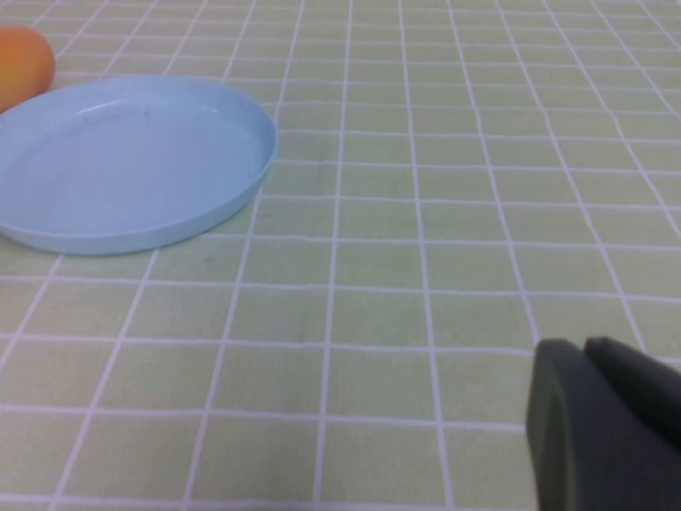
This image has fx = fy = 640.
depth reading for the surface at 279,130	0.470 m
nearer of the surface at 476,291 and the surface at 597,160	the surface at 476,291
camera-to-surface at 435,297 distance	0.339 m
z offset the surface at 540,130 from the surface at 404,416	0.197 m
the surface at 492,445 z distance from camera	0.271 m
